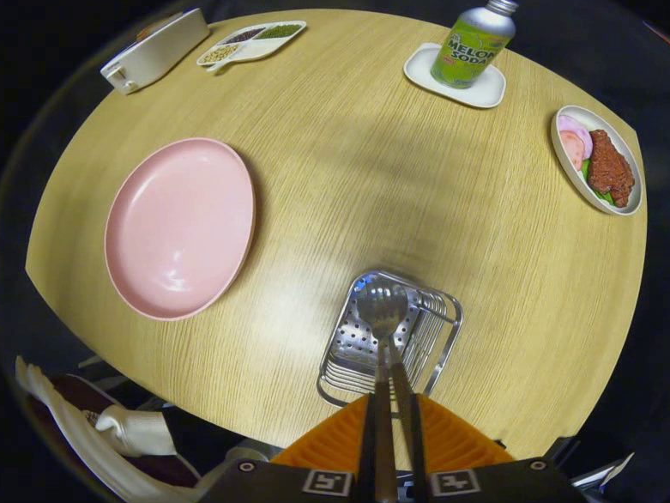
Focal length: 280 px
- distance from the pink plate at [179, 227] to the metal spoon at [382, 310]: 233 mm.
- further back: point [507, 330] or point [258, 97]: Point [258, 97].
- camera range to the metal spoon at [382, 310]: 237 mm.
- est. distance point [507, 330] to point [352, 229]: 204 mm.
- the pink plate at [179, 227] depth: 273 mm.
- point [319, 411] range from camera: 250 mm.
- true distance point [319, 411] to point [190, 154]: 349 mm.
